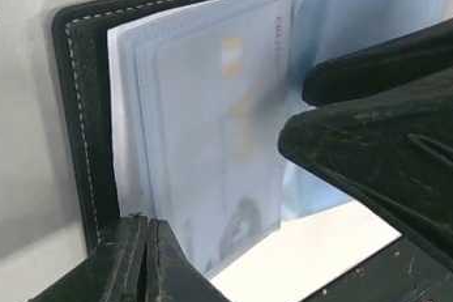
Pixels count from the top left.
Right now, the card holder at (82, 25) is 5.8cm from the gripper tips.
